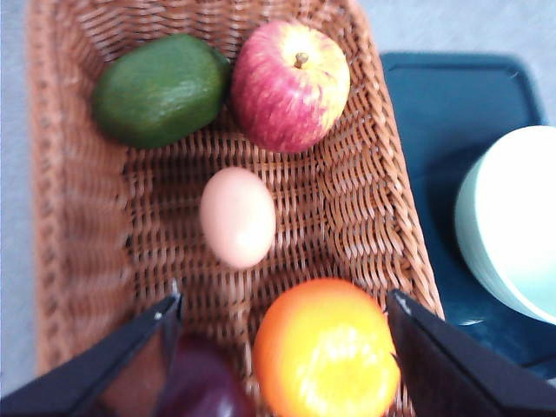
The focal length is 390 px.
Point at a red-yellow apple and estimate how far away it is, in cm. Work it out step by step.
Position in the image: (289, 85)
Edge pixels: (263, 147), (314, 29)
Apparent size = √((314 − 263)² + (147 − 29)²) = 129 px
Physical size ≈ 7.6 cm
Distance from the camera = focal length × physical size ÷ apparent size = 390 × 7.6 ÷ 129 = 23.0 cm
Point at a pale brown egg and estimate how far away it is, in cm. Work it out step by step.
Position in the image: (238, 215)
Edge pixels: (222, 169), (254, 265)
Apparent size = √((254 − 222)² + (265 − 169)²) = 101 px
Physical size ≈ 6.0 cm
Distance from the camera = focal length × physical size ÷ apparent size = 390 × 6.0 ÷ 101 = 23.2 cm
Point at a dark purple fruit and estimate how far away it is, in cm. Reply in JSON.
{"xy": [195, 387], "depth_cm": 17.5}
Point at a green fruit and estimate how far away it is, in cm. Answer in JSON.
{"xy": [161, 89], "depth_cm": 21.1}
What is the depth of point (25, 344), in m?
0.222
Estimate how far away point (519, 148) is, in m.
0.293
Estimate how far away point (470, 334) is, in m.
0.296
